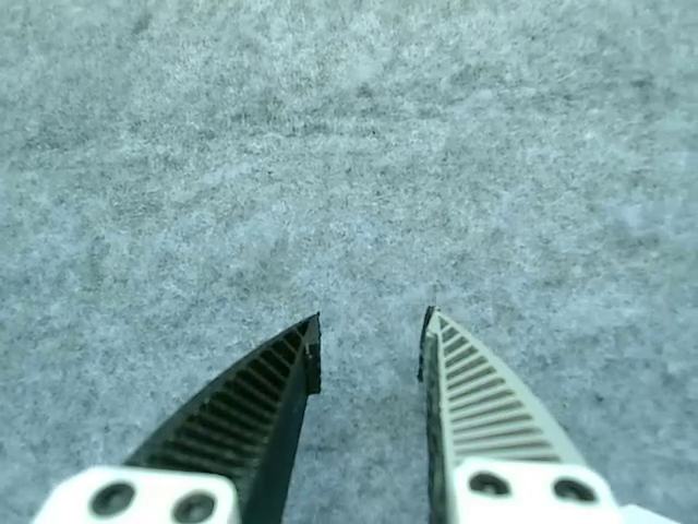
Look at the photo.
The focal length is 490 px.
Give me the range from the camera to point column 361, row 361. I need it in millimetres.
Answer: Around 134 mm
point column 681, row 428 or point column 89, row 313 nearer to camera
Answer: Point column 681, row 428
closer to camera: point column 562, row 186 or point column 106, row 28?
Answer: Point column 562, row 186
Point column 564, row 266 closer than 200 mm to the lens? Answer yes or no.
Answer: Yes
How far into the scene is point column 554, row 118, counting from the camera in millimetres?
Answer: Around 134 mm
